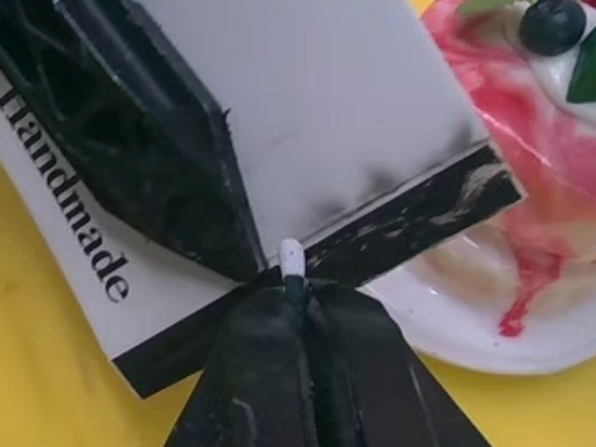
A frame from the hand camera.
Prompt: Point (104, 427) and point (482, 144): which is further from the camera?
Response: point (104, 427)

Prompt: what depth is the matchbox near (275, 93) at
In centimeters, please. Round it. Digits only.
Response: 12

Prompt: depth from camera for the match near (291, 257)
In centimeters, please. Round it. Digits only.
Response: 11

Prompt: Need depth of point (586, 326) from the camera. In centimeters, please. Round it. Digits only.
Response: 21

